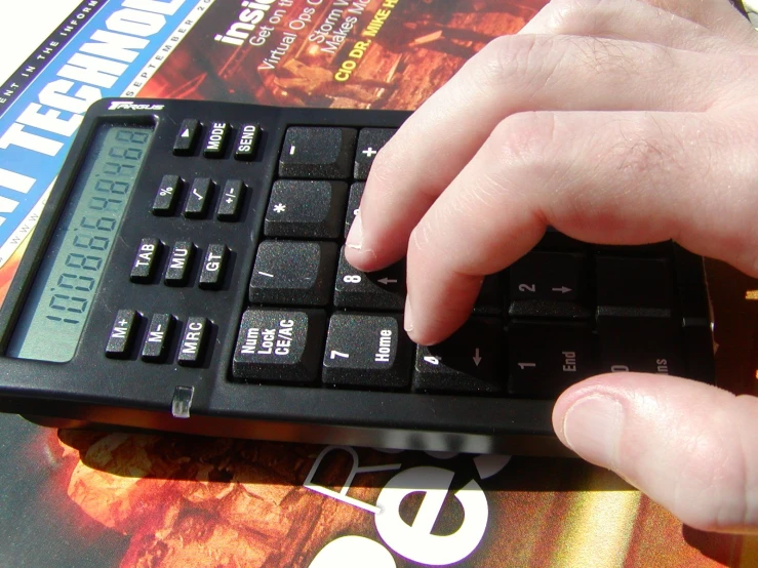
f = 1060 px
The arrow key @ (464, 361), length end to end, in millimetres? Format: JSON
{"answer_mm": 19}
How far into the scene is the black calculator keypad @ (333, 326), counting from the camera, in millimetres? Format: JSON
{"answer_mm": 209}
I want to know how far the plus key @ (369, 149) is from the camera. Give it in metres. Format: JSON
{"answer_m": 0.233}
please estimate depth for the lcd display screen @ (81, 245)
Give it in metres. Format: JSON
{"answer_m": 0.230}
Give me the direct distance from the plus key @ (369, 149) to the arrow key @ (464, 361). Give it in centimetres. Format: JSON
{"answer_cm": 5.6}
